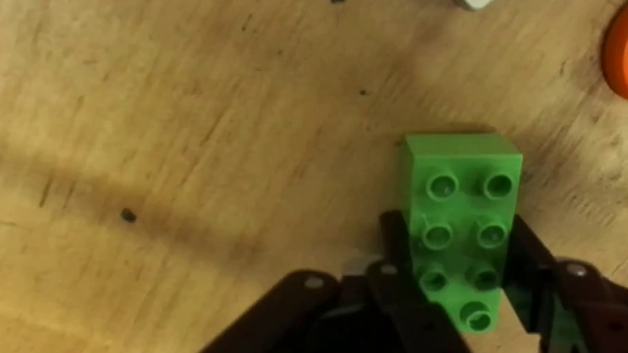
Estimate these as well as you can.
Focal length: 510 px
Tell me how far into the scene the point at [72, 108] sits, measured from the camera. Reply in plain English.
5.8 inches or so.
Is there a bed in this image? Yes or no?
no
From where this photo was taken, how far away is the point at [7, 71]? Reply in plain English.
Looks like 5.7 inches.
